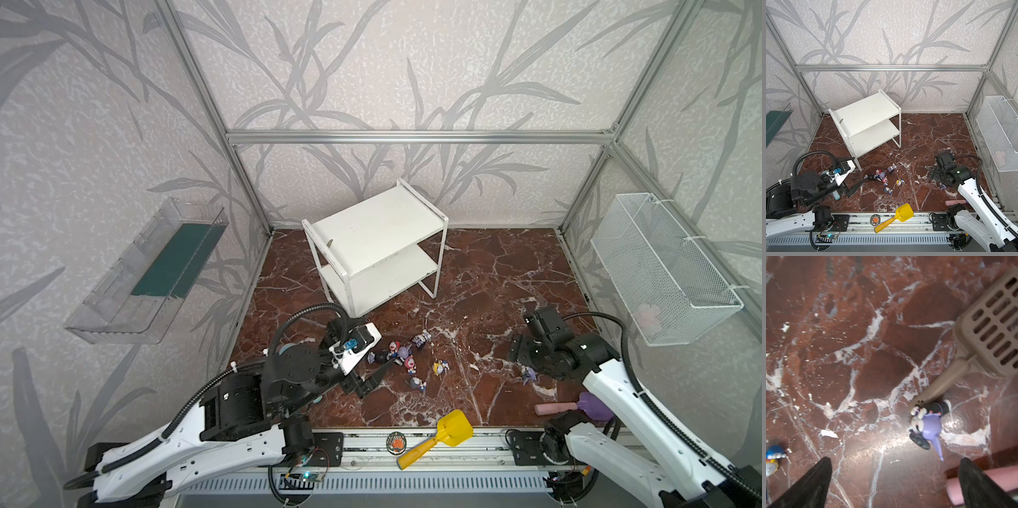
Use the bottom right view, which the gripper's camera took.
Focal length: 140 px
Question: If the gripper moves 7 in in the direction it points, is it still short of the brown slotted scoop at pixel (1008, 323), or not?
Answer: no

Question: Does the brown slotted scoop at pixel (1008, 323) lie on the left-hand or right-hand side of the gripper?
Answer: right

